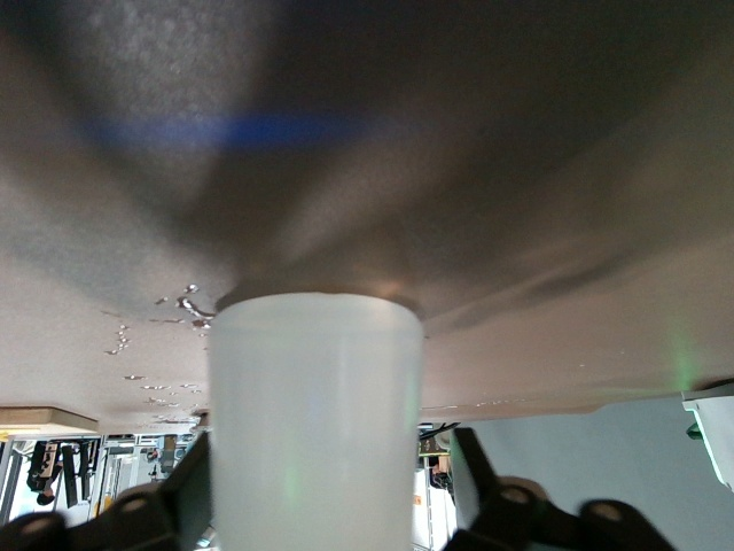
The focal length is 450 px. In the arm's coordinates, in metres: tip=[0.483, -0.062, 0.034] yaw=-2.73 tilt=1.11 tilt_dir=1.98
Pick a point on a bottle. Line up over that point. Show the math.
Bottle: at (315, 426)
Spot straight below the gripper: (341, 333)
Gap right in the picture ≈ -0.004 m
Gap up in the picture ≈ 0.049 m, after correcting for the viewing angle (in raw pixels, the point is below the landing spot)
Picture right, in the arm's axes = (cos(yaw), sin(yaw)) = (cos(-2.73), sin(-2.73)) = (-0.916, -0.400)
Picture up, in the arm's axes = (-sin(yaw), cos(yaw)) = (0.400, -0.916)
Move = gap right × picture right + gap up × picture up = -0.004 × (-0.916, -0.400) + 0.049 × (0.400, -0.916) = (0.023, -0.043) m
New position = tip + move = (0.483, -0.062) + (0.023, -0.043) = (0.506, -0.105) m
Length of the move = √(0.023² + (-0.043)²) = 0.049 m
Lined up already (within 0.02 m)? 0.049 ≥ 0.02, so no
